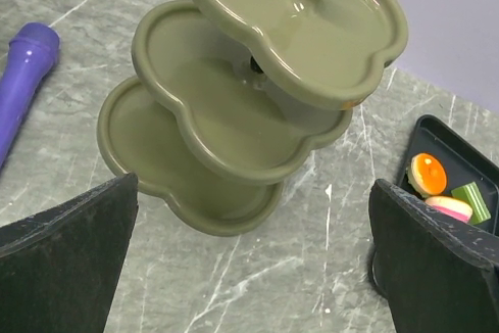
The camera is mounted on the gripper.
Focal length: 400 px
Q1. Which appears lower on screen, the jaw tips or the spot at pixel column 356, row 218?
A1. The spot at pixel column 356, row 218 is lower in the image.

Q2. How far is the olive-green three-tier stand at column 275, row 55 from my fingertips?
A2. 149 mm, roughly.

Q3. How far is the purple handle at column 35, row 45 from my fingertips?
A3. 403 mm, roughly.

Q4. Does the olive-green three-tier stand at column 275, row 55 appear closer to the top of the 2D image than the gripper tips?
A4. Yes.

